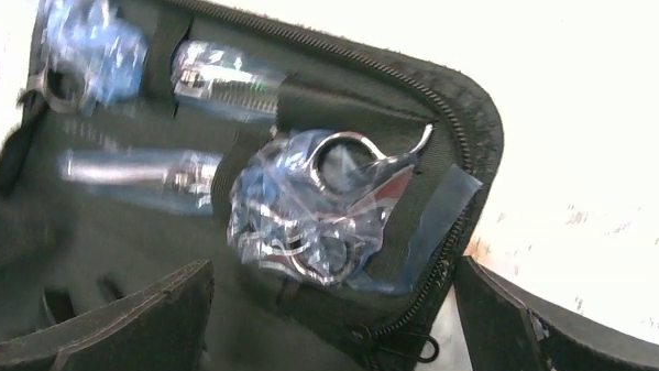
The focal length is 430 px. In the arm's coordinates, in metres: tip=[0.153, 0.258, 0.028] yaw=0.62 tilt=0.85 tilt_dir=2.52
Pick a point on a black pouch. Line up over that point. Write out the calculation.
Black pouch: at (305, 368)
Spot straight below the gripper: (336, 270)
Gap right in the image ≈ -0.015 m
Gap up in the image ≈ -0.041 m
Image right, in the arm's axes = (cos(yaw), sin(yaw)) = (cos(0.62), sin(0.62)) = (0.814, 0.581)
Image up, in the arm's axes = (-sin(yaw), cos(yaw)) = (-0.581, 0.814)
Move = gap right * image right + gap up * image up = -0.015 * (0.814, 0.581) + (-0.041) * (-0.581, 0.814) = (0.012, -0.042) m
Goal = tip + move = (0.153, 0.258) + (0.012, -0.042) = (0.165, 0.216) m
Length of the move = sqrt(0.012^2 + (-0.042)^2) = 0.044 m
Lined up to begin with (within 0.02 m)? 0.044 >= 0.02, so no
